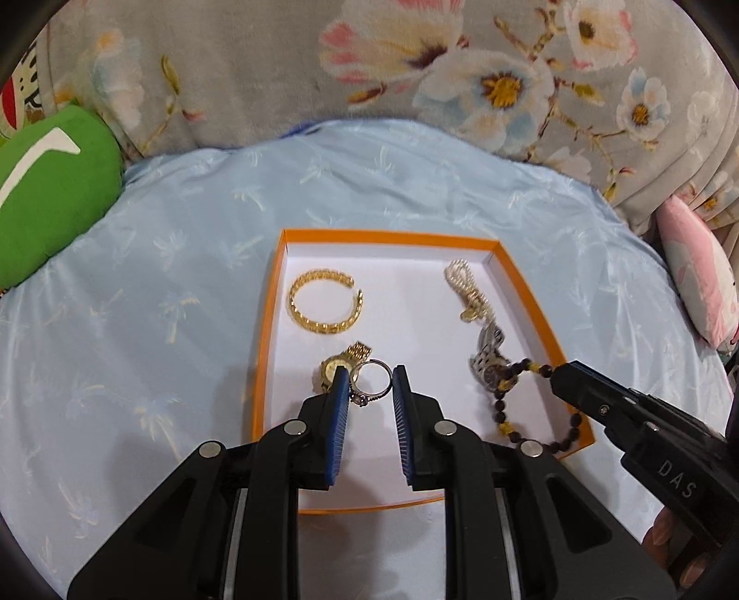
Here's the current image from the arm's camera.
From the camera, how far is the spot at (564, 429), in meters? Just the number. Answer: 0.154
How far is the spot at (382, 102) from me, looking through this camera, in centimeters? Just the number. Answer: 33.0
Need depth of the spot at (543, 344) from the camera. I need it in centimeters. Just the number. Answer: 19.3
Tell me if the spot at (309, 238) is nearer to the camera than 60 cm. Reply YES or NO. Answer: YES
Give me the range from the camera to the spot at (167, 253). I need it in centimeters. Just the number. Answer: 22.2
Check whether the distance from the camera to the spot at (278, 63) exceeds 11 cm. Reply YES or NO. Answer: YES
